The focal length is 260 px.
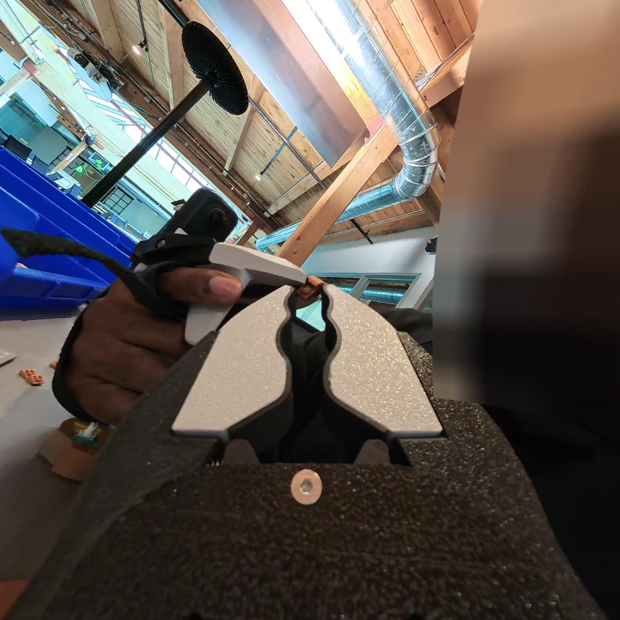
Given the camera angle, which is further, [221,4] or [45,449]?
[221,4]

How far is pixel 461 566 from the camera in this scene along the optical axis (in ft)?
0.131

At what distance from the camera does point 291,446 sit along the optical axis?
0.372m

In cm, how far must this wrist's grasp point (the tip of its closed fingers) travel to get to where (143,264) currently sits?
12.4

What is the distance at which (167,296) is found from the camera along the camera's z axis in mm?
148

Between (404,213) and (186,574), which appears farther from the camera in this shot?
(404,213)

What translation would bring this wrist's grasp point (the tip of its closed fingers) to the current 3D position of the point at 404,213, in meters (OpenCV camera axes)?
(1.224, -1.233, 3.226)

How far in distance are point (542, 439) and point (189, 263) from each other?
30.0 cm

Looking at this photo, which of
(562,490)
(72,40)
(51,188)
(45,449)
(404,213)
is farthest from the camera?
(72,40)

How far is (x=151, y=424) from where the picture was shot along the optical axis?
64 mm

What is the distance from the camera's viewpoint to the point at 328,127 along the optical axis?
7.346 feet

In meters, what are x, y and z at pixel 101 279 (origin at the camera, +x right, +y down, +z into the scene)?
(-0.325, -0.048, 0.405)

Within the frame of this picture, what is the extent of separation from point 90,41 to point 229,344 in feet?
22.621

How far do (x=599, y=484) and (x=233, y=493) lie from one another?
0.879 feet

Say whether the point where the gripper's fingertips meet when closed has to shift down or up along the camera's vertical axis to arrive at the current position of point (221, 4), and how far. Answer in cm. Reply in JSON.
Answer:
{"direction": "up", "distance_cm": 211.5}

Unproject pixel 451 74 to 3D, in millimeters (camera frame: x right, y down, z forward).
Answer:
(918, -1532, 1690)

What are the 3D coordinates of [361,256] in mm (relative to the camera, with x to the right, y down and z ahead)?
(774, -808, 3935)

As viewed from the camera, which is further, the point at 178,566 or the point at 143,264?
the point at 143,264

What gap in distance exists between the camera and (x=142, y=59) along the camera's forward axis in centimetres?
422.6

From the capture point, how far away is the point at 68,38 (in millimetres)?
4058

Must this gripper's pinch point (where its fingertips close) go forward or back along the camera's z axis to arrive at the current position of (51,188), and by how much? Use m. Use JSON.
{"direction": "forward", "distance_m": 0.380}

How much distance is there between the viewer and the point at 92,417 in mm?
149

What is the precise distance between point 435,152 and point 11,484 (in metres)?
2.360

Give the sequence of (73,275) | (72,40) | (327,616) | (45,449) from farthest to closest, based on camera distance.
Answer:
1. (72,40)
2. (73,275)
3. (45,449)
4. (327,616)

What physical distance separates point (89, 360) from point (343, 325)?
0.149 meters

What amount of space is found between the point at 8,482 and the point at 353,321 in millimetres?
198

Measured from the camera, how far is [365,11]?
1475 millimetres
